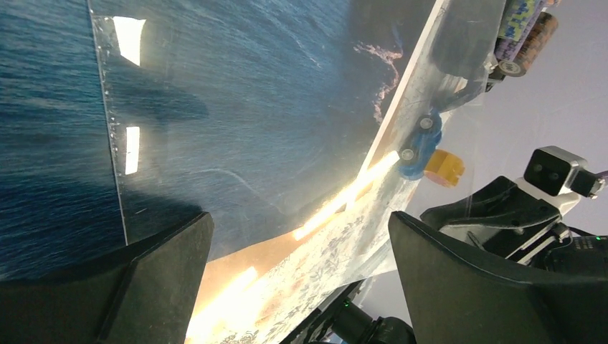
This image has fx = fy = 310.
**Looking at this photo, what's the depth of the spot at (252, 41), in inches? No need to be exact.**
5 inches

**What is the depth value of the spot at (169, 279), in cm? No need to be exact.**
10 centimetres

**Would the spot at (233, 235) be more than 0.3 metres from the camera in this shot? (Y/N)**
N

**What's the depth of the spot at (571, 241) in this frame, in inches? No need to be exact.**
13 inches

